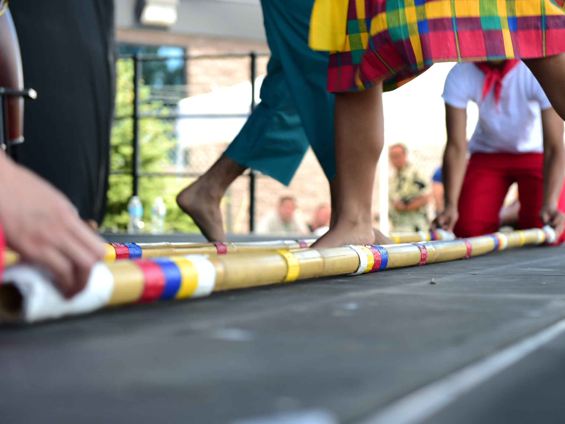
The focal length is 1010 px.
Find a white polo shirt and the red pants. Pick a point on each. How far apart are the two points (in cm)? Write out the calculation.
White polo shirt: pixel (508, 114), depth ~ 406.8 cm
Red pants: pixel (495, 189), depth ~ 432.1 cm
Gap across the image ~ 29.6 cm
Depth gap = 432.1 - 406.8 = 25.3 cm
Distance = sqrt(gap across the image**2 + depth gap**2) = sqrt(29.6**2 + 25.3**2) = 38.9 cm
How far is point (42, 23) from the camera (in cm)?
460.0
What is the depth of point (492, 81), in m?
4.002
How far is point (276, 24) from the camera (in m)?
3.418
